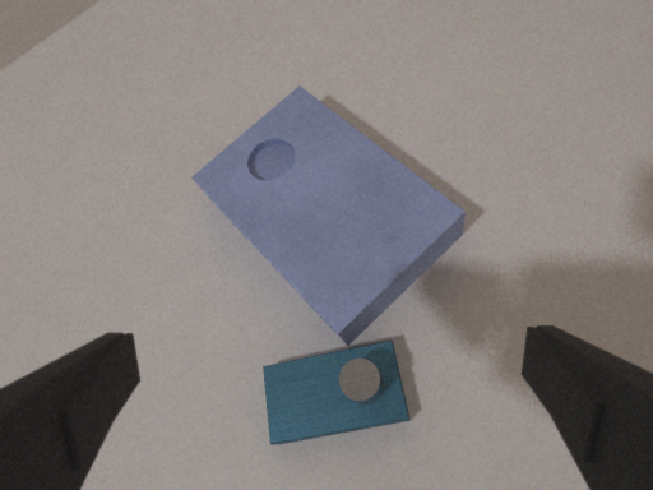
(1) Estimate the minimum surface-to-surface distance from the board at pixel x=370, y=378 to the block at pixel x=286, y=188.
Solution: 4mm
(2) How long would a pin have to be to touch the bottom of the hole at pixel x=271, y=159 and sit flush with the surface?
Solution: 5mm
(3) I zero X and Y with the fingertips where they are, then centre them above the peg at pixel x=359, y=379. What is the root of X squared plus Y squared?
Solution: 12mm
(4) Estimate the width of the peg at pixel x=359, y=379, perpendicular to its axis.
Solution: 18mm
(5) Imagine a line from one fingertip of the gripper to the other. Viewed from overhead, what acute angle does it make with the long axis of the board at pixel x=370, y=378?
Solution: 8 degrees
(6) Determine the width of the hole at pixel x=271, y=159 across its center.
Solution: 27mm
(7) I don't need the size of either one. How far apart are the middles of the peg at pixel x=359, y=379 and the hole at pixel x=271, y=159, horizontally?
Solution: 128mm
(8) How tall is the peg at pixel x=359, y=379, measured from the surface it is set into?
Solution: 16mm
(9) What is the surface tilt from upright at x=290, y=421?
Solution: 90 degrees
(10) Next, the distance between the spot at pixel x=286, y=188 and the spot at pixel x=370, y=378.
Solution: 107mm
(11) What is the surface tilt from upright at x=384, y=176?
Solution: 90 degrees
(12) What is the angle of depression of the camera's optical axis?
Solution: 63 degrees
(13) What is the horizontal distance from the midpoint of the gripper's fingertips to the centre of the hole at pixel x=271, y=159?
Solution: 139mm
